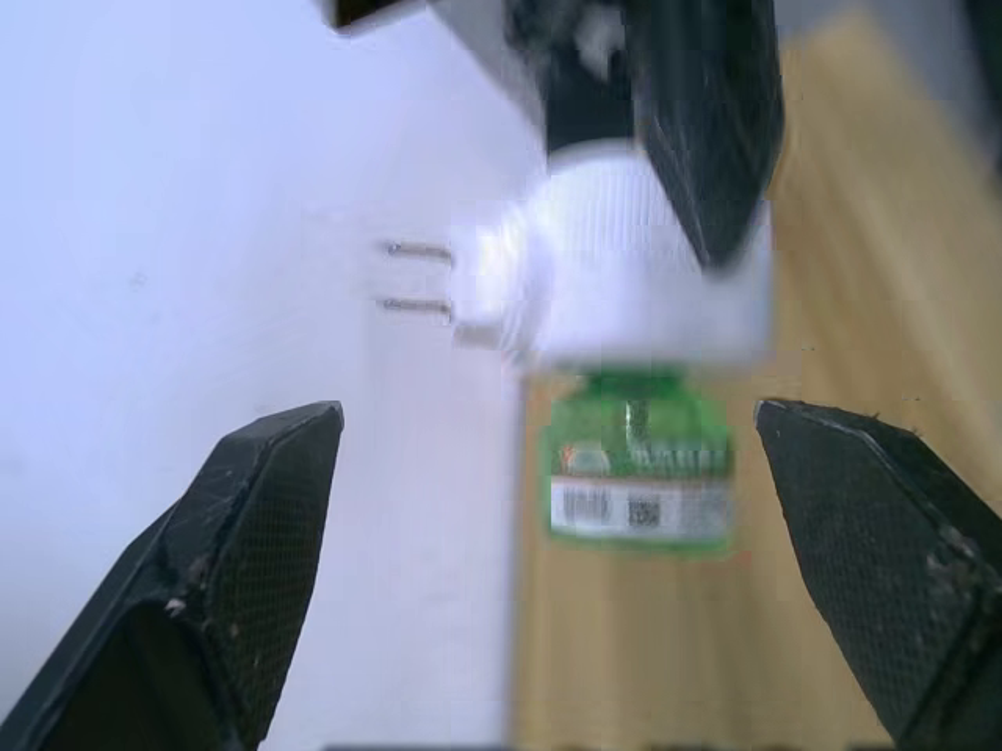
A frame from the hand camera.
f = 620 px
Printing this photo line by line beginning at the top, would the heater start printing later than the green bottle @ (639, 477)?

No.

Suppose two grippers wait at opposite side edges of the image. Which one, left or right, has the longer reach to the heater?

Left.

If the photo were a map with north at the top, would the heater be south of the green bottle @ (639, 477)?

No.

